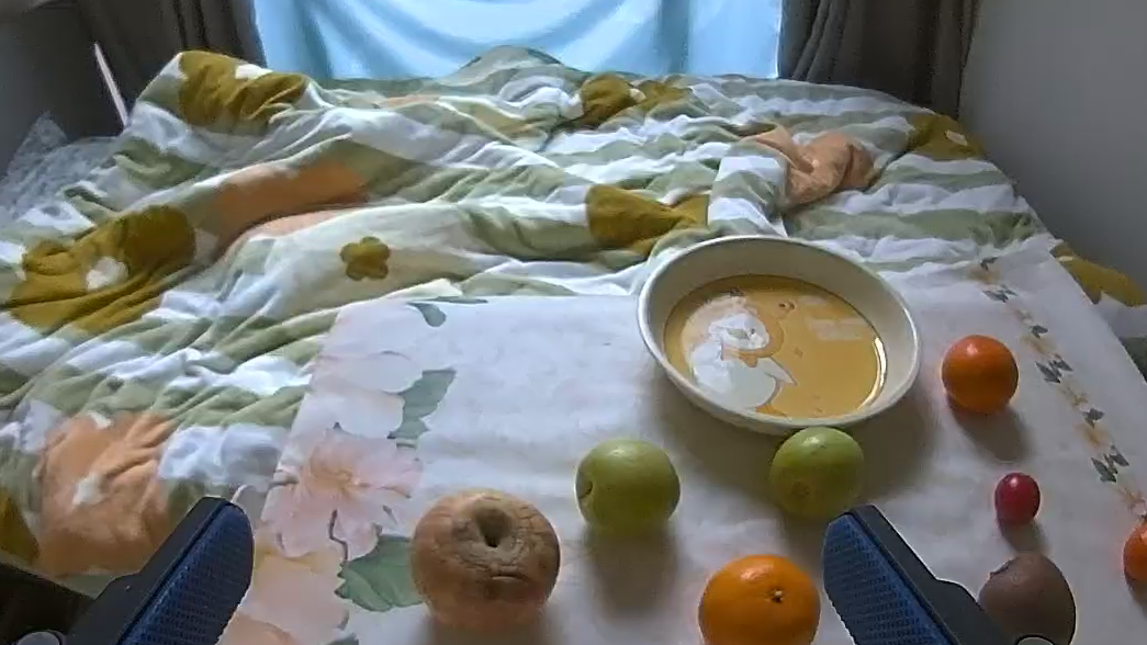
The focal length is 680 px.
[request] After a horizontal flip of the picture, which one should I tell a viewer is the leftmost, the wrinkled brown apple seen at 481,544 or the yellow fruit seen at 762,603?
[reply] the yellow fruit
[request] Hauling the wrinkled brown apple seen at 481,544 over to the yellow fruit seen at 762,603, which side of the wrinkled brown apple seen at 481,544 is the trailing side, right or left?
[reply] left
